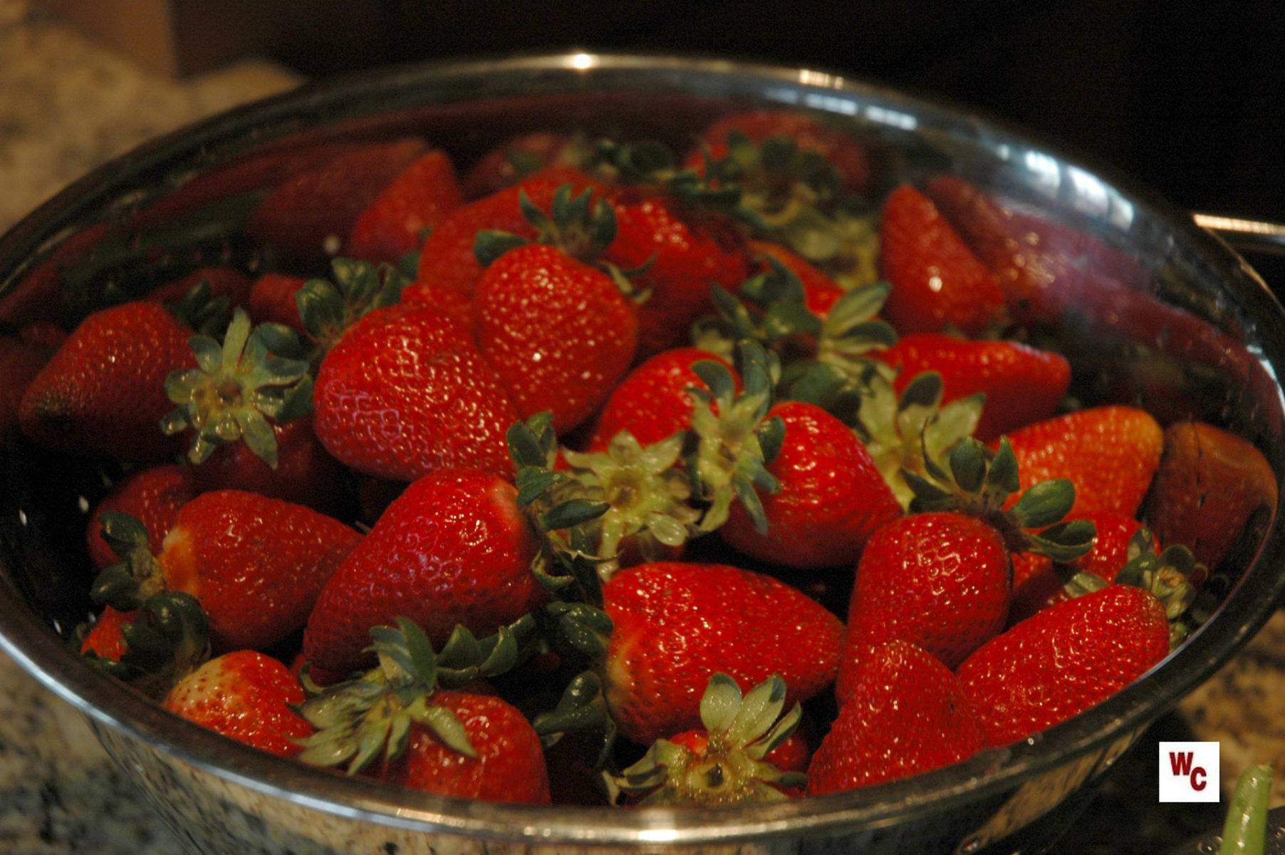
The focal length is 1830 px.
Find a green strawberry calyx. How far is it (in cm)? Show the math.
Position in the image: (402, 695)
Opposite edges: (300, 754), (531, 623)
Size in the image = sqrt((531 - 300)**2 + (754 - 623)**2) = 266 px
True size ~ 4.4 cm
Distance from the camera = focal length * true size / size in the image = 1830 * 4.4 / 266 = 30.3 cm
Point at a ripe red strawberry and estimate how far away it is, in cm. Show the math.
Position in the image: (233, 565)
Opposite edges: (99, 575), (356, 544)
Size in the image = sqrt((356 - 99)**2 + (575 - 544)**2) = 259 px
True size ~ 4.8 cm
Distance from the camera = focal length * true size / size in the image = 1830 * 4.8 / 259 = 33.9 cm
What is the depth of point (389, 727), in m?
0.300
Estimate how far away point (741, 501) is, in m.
0.341
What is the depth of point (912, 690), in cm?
31.1
